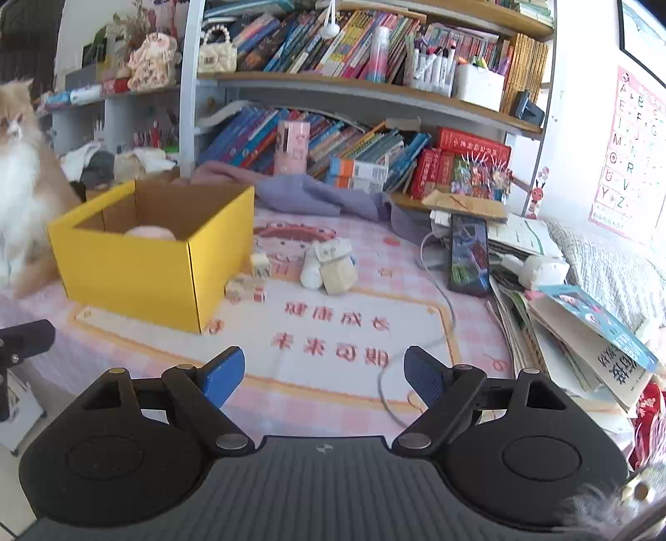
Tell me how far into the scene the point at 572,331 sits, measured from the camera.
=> 290 mm
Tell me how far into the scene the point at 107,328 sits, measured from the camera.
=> 321 mm
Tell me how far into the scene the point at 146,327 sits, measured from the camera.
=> 334 mm
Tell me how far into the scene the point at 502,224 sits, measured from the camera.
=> 555 mm
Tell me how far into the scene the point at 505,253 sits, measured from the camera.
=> 532 mm
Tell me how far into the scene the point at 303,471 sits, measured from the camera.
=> 46 mm
